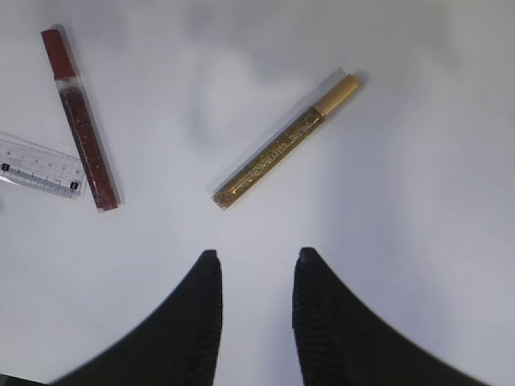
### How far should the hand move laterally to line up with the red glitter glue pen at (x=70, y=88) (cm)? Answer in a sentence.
The lateral offset of the red glitter glue pen at (x=70, y=88) from the gripper fingertips is 12.7 cm left.

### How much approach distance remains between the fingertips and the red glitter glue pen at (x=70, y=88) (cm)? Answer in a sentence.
Ignoring sideways offset, the red glitter glue pen at (x=70, y=88) is ahead of the fingertips along the gripper's pointing direction by 18.6 cm.

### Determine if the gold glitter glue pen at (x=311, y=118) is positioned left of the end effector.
No

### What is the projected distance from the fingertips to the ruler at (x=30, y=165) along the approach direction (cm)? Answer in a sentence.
The ruler at (x=30, y=165) lies ahead of the gripper tips, along the gripper axis, by 18.0 cm.

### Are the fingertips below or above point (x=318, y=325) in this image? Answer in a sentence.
The fingertips appear above point (x=318, y=325) in the image.

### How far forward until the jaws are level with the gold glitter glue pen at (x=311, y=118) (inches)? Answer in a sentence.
Depth-wise, along the approach, the gold glitter glue pen at (x=311, y=118) lies in front of the fingers by 6.4 in.

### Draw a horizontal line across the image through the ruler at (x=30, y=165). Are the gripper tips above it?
No.

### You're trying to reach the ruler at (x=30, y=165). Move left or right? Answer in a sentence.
The lateral correction needed for the ruler at (x=30, y=165) is to the left.

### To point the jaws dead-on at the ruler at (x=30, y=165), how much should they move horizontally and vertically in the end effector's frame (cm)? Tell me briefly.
Shift 16.5 cm left and 4.1 cm down.

